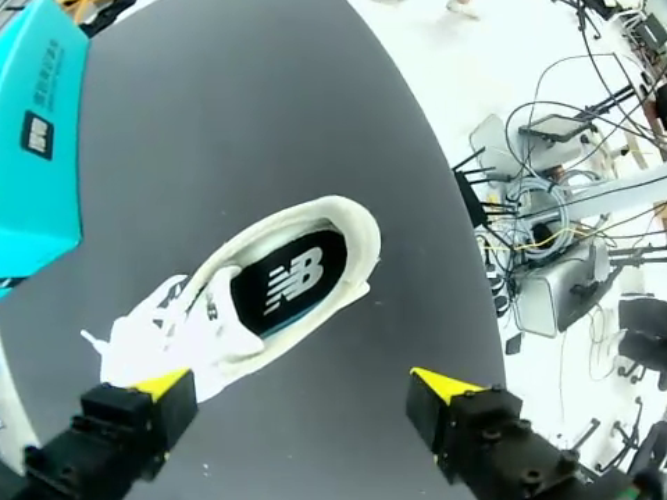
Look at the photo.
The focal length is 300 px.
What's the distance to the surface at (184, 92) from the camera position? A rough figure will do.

27 centimetres.

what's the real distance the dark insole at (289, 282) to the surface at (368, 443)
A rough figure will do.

19 centimetres.

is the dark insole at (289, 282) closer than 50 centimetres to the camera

Yes.

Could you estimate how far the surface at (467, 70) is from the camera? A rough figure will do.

118 centimetres.

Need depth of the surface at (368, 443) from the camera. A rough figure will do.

25 centimetres.

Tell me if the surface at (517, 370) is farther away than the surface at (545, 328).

Yes.

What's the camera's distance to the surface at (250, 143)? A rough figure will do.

27 centimetres.

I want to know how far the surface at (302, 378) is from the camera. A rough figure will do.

25 centimetres.

